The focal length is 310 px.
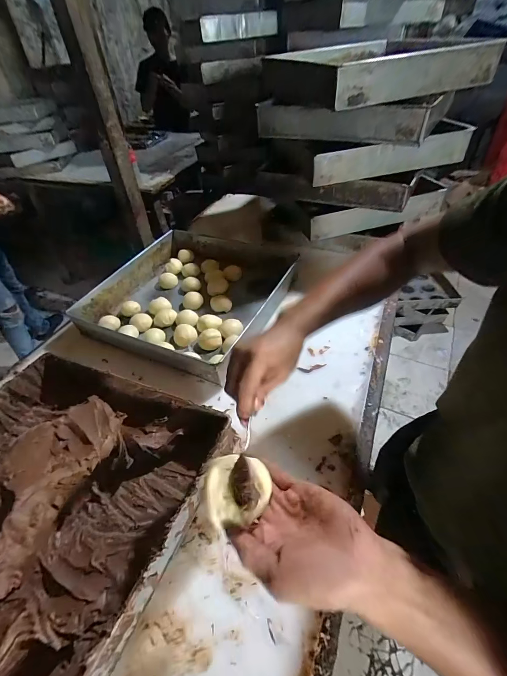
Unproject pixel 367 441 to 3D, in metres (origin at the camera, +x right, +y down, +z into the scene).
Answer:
(0.185, 0.168, 0.499)

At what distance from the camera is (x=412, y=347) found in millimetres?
1761

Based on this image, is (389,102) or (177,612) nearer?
(177,612)

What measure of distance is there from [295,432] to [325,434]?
4.8 centimetres

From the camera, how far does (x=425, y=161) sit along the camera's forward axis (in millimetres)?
739

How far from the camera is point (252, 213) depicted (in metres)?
1.09

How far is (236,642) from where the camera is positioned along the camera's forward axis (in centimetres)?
33.4

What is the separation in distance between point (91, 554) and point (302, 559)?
0.33m

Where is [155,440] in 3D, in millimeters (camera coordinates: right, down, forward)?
(-153, 159, 480)

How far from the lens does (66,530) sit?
42.1 centimetres

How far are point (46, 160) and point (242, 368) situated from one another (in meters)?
2.17

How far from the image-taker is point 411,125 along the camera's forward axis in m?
0.63

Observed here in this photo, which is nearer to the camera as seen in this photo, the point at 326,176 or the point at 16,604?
the point at 16,604

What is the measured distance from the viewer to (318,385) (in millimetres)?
567

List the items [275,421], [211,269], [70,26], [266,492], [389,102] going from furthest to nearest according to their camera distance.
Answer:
[70,26] → [211,269] → [389,102] → [275,421] → [266,492]

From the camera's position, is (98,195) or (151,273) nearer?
(151,273)

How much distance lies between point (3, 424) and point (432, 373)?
70.29 inches

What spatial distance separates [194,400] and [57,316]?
202.8cm

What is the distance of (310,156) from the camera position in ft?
2.38

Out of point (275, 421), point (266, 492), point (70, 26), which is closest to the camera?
point (266, 492)

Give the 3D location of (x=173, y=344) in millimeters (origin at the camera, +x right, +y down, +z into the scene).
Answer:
(-175, 14, 671)

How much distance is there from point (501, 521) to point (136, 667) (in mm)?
403

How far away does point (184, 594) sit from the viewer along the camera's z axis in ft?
1.20
